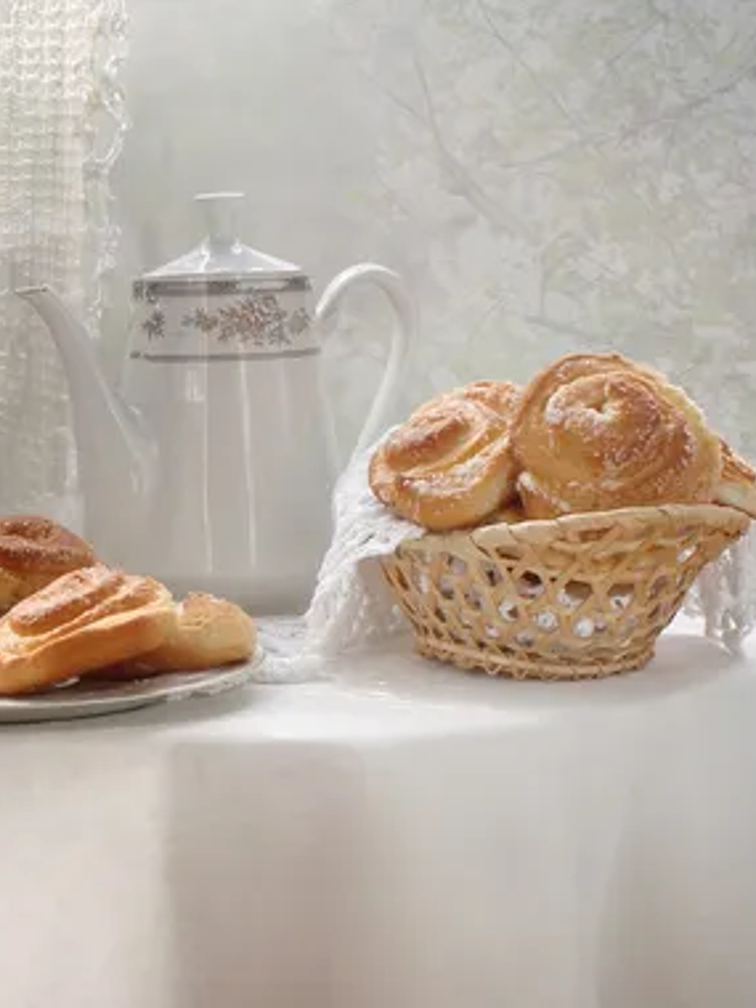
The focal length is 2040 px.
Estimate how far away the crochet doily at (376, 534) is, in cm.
116.0
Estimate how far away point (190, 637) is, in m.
1.06
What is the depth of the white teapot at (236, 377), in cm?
128.1
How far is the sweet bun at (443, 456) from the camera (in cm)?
112.0
